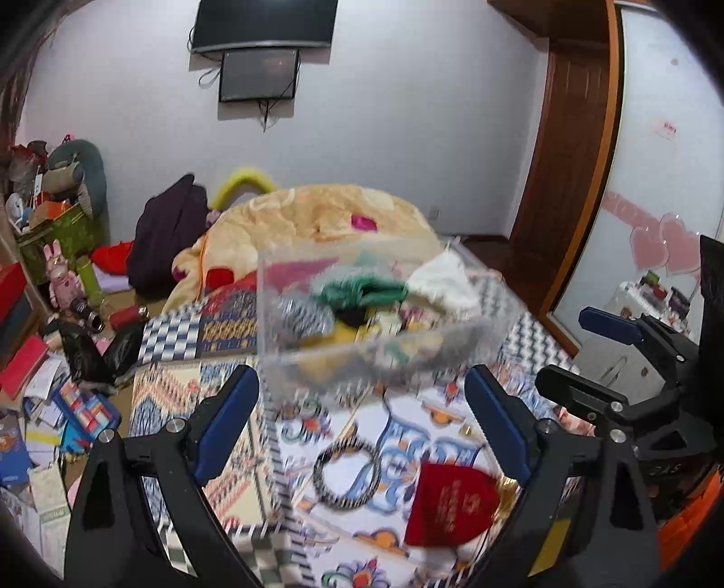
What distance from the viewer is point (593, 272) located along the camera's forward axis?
1.043 m

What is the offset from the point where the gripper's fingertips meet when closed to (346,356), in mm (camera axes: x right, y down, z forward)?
(-12, 13, 75)

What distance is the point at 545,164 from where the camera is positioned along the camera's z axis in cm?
173.2

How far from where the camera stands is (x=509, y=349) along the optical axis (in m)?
0.313

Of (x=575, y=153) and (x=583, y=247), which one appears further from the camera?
(x=575, y=153)

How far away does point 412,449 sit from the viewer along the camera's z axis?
0.208m

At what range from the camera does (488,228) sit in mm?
2246

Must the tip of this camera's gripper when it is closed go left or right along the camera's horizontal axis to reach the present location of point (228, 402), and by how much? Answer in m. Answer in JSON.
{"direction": "left", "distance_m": 0.045}

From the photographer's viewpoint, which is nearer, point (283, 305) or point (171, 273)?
point (283, 305)

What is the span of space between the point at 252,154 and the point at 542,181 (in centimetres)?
214.6

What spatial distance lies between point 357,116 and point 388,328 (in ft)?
4.997

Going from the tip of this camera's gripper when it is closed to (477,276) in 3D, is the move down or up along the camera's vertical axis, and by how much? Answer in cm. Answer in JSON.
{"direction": "up", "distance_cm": 5.4}

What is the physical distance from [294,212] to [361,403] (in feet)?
2.213

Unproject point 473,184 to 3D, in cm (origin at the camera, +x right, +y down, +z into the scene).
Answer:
(85.4, -82.9, 191.5)

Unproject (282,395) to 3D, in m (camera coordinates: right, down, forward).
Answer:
(-0.067, 0.087, 0.215)

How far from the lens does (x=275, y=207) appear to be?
78.7 centimetres

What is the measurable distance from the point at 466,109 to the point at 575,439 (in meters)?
2.068

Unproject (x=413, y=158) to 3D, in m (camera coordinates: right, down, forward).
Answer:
(0.335, -0.869, 1.642)

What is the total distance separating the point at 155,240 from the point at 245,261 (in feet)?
1.053

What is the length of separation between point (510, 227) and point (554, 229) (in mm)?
519

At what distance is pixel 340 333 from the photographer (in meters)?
0.262

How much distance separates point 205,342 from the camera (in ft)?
0.917

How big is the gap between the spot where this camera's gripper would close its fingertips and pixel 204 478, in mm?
89

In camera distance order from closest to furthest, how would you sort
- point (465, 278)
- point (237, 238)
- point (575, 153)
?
point (465, 278), point (237, 238), point (575, 153)

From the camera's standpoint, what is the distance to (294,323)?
24.1 centimetres

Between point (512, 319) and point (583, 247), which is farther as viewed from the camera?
point (583, 247)

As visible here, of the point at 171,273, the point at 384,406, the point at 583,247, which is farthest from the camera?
the point at 583,247
